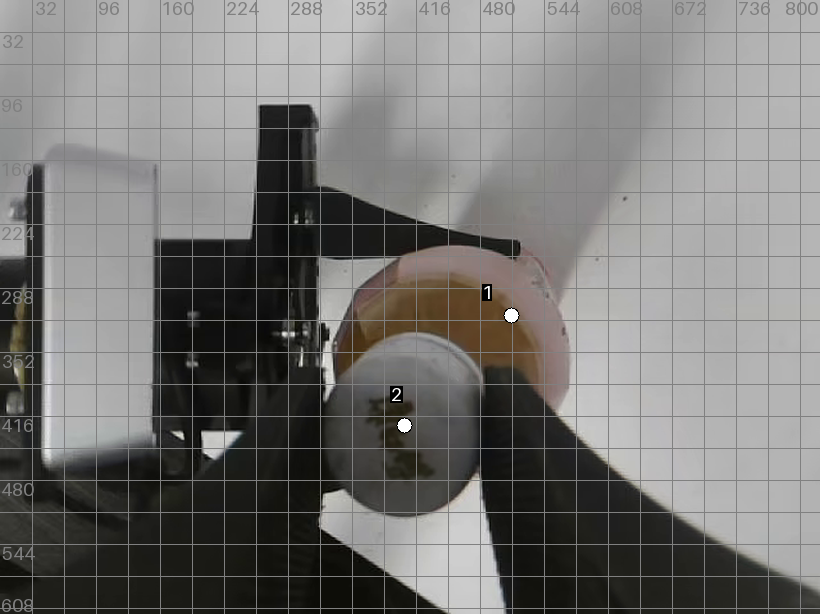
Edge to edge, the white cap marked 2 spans 2.6 cm.
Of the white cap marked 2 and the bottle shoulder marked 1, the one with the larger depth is the bottle shoulder.
